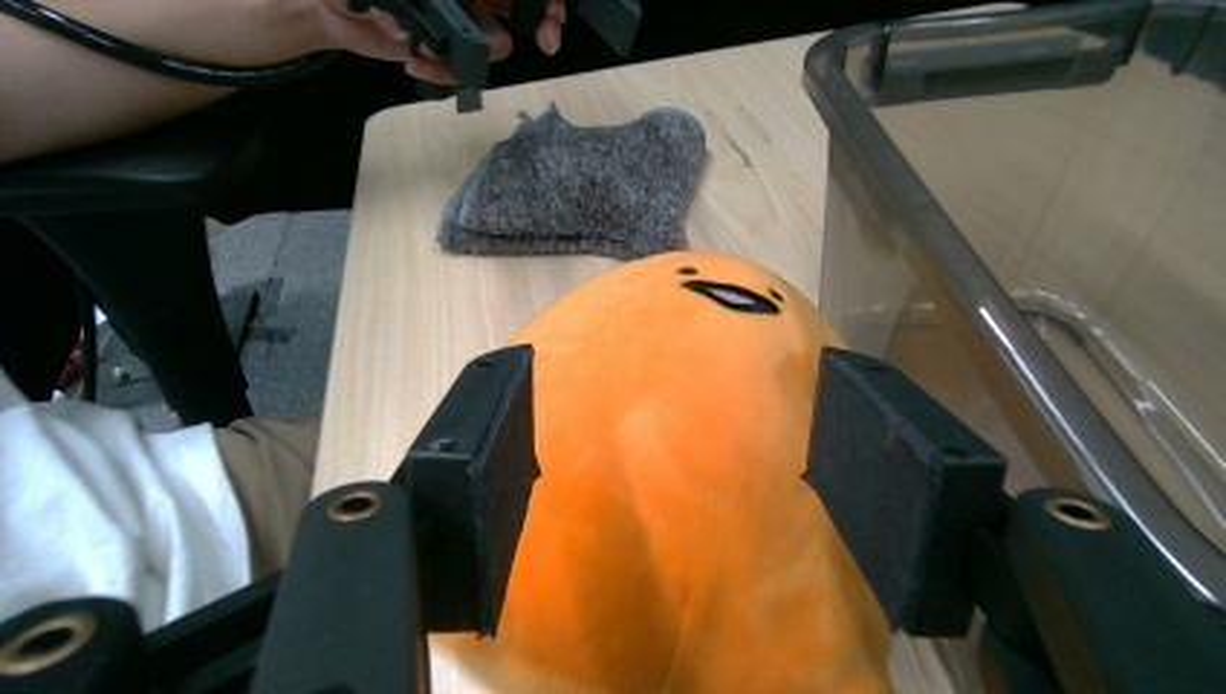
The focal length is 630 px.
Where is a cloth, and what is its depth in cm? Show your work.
Location: (576, 189)
Edge pixels: (464, 183), (692, 183)
Span in the image = 692 − 464 = 228 px
True span ≈ 13.6 cm
Depth = focal length × true span ÷ span in the image = 630 × 13.6 ÷ 228 = 37.6 cm
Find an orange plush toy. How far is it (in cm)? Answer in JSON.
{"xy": [686, 588], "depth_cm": 13.1}
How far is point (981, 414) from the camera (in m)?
0.136
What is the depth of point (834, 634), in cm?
13.2
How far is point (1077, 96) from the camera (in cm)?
24.6
